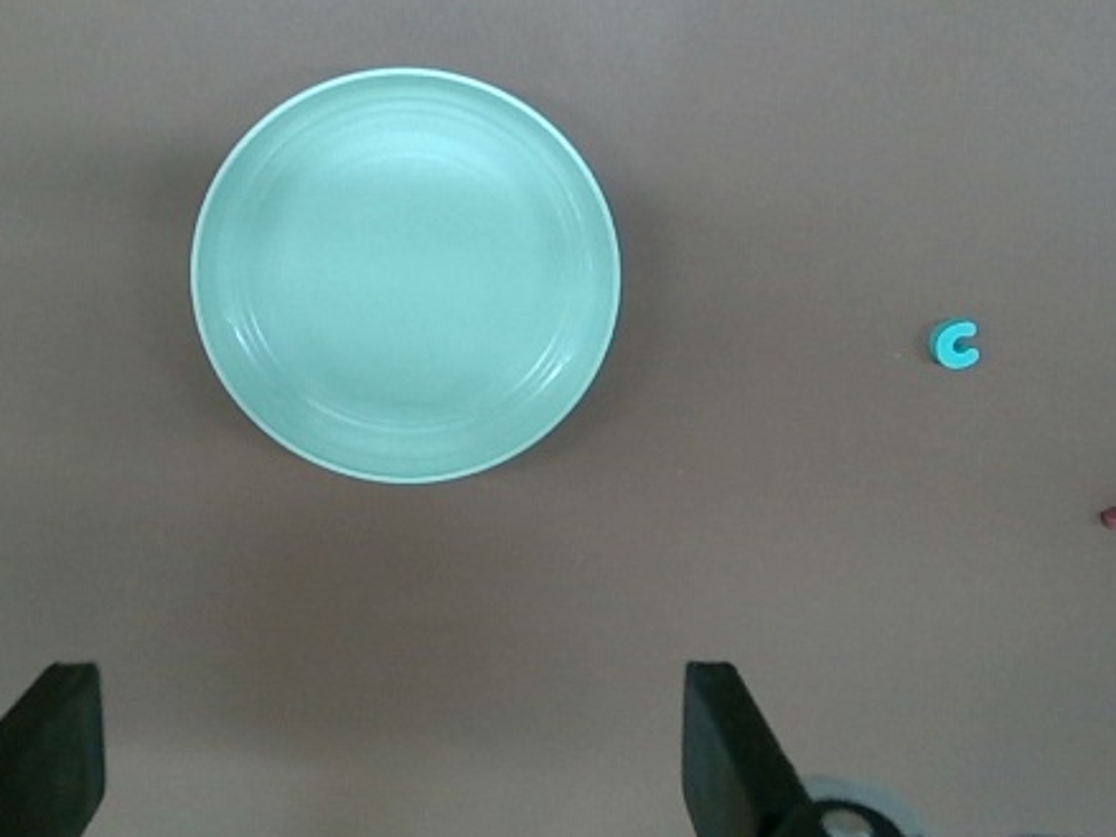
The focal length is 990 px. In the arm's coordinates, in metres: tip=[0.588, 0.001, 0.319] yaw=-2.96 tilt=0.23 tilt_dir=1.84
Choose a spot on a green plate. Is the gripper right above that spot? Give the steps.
Green plate: at (408, 250)
Going straight down, the gripper lands at: (420, 235)
Error right in the picture ≈ -0.006 m
Error up in the picture ≈ -0.007 m
Picture right, in the arm's axes = (cos(yaw), sin(yaw)) = (cos(-2.96), sin(-2.96)) = (-0.984, -0.181)
Picture up, in the arm's axes = (-sin(yaw), cos(yaw)) = (0.181, -0.984)
Move = error right · picture right + error up · picture up = -0.006 · (-0.984, -0.181) + (-0.007) · (0.181, -0.984) = (0.005, 0.008) m
Target = tip + move = (0.588, 0.001) + (0.005, 0.008) = (0.593, 0.009) m
Length of the move = √(0.005² + 0.008²) = 0.009 m
Lined up (within 0.02 m)? 0.009 < 0.02, so yes
